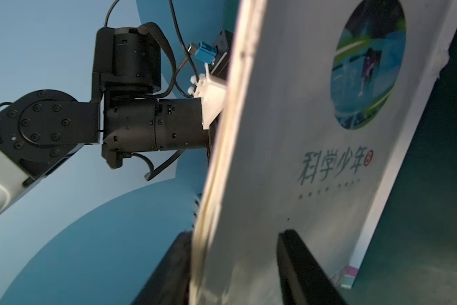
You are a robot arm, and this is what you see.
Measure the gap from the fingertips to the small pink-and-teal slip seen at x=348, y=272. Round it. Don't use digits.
Eighteen centimetres.
